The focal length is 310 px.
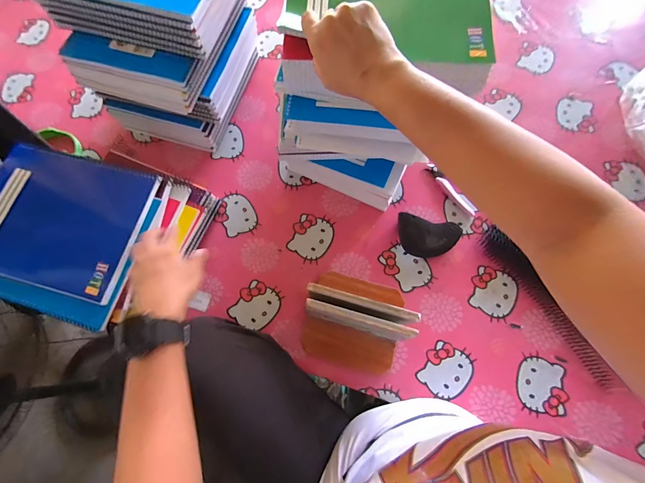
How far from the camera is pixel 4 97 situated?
643 mm

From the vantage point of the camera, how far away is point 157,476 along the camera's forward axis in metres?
0.256

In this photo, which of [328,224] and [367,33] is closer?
[367,33]

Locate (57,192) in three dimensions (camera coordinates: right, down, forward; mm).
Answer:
(-435, -80, 498)

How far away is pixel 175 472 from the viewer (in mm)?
265

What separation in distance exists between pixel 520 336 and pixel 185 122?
66.4cm

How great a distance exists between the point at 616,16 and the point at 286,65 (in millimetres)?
739

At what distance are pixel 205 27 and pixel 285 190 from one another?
26.5 centimetres

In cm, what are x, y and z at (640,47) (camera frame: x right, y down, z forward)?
(66.6, -40.5, 67.1)

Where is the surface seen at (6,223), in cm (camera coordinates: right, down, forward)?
(-47.3, -2.6, 45.1)

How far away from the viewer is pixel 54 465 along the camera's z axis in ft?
3.876

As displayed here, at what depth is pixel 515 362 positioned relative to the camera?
1.578 feet

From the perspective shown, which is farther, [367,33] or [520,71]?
[520,71]

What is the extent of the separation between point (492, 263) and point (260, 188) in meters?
0.430

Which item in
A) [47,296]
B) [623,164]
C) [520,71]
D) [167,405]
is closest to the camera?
[167,405]

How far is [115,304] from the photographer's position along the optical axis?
1.367 ft

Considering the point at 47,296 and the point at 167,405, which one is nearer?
the point at 167,405

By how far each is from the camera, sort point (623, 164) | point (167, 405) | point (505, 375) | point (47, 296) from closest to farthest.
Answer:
point (167, 405) < point (47, 296) < point (505, 375) < point (623, 164)

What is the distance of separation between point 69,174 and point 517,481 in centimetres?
68.3

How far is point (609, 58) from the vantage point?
0.644 m

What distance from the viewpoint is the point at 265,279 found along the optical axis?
0.527 meters

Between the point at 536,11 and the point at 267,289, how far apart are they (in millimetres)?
827

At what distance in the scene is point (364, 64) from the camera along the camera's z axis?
0.305 m
